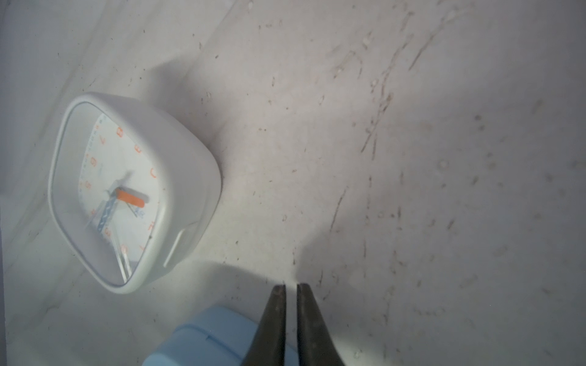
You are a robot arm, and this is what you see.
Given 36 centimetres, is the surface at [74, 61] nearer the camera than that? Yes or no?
Yes.

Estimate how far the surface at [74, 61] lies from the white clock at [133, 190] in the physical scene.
Approximately 21.4 centimetres.

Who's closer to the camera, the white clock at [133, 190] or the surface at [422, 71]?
The surface at [422, 71].

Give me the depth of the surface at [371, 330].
Approximately 9.1 centimetres.

